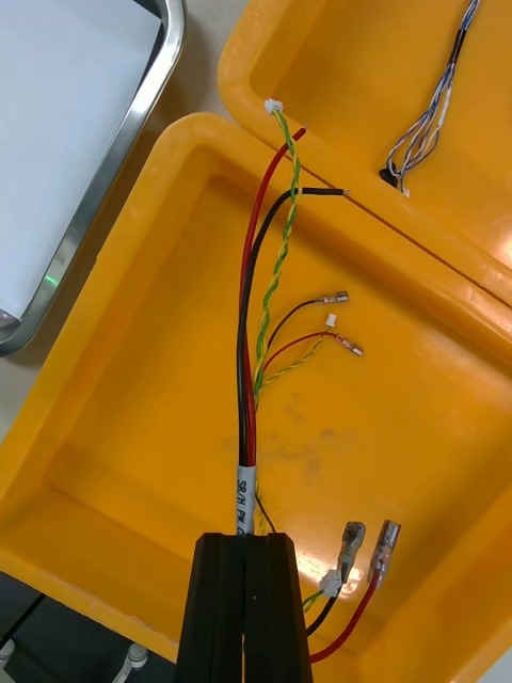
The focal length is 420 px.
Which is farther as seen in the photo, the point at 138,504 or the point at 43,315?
the point at 138,504

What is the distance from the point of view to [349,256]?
267 mm

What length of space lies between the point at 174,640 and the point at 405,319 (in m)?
0.27

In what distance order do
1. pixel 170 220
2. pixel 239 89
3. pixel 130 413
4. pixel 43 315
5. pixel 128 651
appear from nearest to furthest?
pixel 239 89 → pixel 170 220 → pixel 43 315 → pixel 130 413 → pixel 128 651

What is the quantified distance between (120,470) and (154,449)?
0.108 feet

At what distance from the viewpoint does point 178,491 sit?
0.33 meters

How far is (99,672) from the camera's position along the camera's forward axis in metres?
1.30

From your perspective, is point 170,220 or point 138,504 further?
point 138,504

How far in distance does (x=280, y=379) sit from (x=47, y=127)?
0.735 feet

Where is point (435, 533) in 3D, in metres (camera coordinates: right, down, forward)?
(0.146, 0.149, 0.323)

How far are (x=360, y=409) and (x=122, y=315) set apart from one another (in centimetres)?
17.8

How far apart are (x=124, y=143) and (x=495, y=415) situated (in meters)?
0.30

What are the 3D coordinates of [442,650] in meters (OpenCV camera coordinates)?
(0.136, 0.216, 0.291)

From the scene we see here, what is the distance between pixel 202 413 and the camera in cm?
30.9

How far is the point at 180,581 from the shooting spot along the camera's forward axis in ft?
1.06

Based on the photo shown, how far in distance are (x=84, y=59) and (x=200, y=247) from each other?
13.1 cm

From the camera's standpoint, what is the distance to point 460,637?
0.28m

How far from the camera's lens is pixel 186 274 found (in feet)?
0.94

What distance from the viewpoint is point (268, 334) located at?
0.29 m

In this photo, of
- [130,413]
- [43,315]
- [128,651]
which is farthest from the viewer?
[128,651]

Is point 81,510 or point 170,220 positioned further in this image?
point 81,510

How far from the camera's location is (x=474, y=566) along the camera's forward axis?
12.05 inches

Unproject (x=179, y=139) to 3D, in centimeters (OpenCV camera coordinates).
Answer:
(-3.3, -9.8, 20.4)
